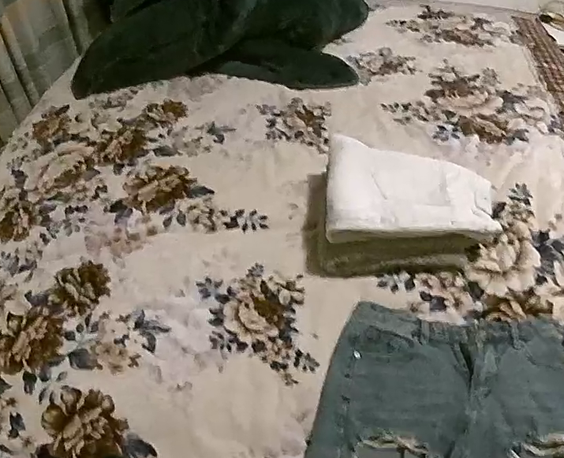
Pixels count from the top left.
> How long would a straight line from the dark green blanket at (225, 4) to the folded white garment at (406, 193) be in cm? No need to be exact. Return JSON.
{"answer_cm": 83}
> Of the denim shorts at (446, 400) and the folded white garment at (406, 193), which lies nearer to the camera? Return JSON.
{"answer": "denim shorts"}
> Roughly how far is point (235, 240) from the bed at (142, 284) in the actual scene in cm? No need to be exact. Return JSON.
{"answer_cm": 20}
